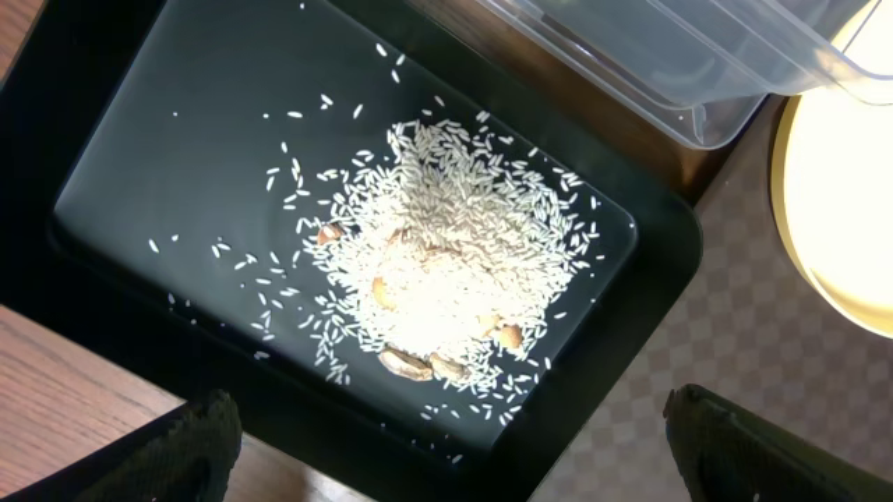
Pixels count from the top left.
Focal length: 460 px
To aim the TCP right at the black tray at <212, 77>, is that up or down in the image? up
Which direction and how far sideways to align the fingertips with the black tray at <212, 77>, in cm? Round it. left by 11 cm
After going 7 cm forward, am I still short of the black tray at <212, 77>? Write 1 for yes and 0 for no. 1
